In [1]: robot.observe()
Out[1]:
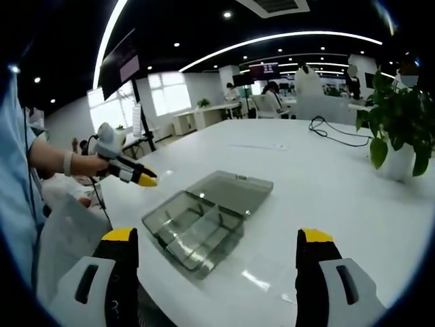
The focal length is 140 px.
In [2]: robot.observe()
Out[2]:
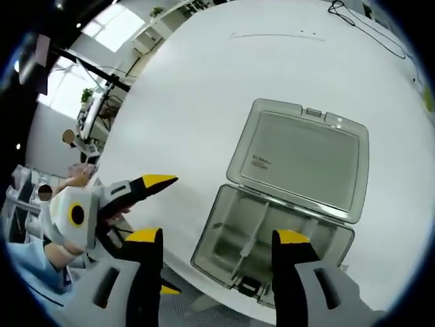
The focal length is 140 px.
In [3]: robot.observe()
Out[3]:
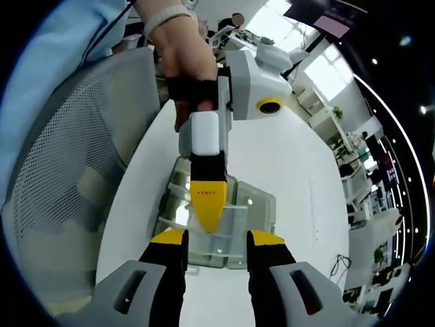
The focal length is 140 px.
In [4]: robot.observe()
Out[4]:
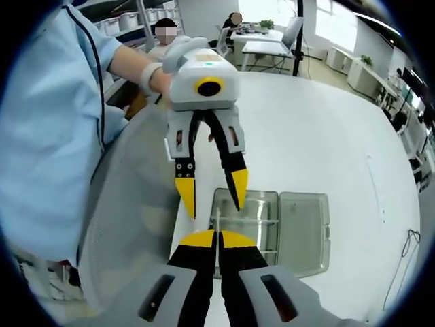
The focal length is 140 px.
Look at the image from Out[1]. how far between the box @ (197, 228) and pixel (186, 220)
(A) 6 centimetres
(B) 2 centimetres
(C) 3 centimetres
(A)
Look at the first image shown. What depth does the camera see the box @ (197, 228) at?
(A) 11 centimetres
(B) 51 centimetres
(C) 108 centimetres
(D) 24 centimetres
(D)
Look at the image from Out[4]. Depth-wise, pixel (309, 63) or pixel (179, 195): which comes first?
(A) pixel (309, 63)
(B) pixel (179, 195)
(B)
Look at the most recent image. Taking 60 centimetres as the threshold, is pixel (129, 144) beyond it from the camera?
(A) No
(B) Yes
(A)
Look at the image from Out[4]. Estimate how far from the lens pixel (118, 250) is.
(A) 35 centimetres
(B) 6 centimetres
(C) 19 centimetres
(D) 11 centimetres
(C)
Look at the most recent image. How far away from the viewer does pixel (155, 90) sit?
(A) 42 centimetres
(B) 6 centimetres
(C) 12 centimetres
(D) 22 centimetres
(D)
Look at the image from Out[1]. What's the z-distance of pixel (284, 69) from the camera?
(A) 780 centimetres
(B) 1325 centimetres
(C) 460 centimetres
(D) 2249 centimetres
(C)
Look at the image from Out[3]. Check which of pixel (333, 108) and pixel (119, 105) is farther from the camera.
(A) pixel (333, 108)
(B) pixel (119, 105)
(A)
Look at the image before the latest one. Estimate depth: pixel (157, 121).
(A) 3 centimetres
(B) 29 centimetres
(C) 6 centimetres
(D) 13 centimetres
(B)
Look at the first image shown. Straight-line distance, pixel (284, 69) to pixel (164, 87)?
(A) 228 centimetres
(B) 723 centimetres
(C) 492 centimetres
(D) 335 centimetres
(C)
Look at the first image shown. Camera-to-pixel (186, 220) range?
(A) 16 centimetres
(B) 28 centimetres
(B)
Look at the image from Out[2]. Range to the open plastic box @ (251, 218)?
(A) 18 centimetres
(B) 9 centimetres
(A)
